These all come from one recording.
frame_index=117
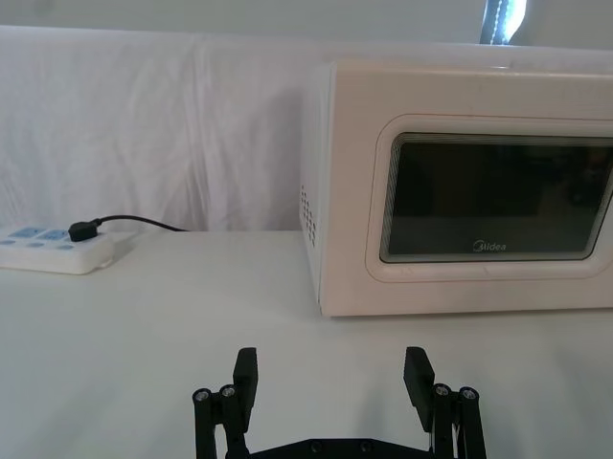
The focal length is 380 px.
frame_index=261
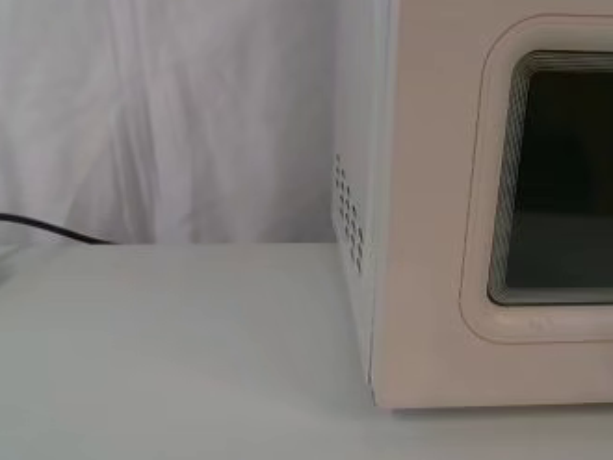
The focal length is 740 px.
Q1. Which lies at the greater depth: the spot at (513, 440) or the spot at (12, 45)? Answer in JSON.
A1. {"value": "spot at (12, 45)"}

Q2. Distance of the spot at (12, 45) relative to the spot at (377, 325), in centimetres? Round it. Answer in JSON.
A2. {"value_cm": 45}

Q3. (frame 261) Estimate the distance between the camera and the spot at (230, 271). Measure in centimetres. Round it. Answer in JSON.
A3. {"value_cm": 57}

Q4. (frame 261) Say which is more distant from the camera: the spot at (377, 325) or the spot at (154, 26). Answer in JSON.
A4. {"value": "spot at (154, 26)"}

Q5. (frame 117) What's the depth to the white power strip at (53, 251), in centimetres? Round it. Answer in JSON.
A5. {"value_cm": 47}

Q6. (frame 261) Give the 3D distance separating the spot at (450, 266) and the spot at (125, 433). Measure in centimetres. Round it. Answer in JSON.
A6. {"value_cm": 18}

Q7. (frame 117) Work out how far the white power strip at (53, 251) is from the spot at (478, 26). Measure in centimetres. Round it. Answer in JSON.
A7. {"value_cm": 93}

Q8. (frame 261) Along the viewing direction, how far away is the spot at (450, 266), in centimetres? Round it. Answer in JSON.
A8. {"value_cm": 35}

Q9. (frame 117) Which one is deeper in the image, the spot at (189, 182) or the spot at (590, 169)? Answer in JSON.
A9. {"value": "spot at (189, 182)"}

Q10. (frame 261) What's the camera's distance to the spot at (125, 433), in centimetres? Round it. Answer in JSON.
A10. {"value_cm": 38}

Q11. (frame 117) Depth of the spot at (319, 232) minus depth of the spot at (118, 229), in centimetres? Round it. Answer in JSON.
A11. {"value_cm": -28}

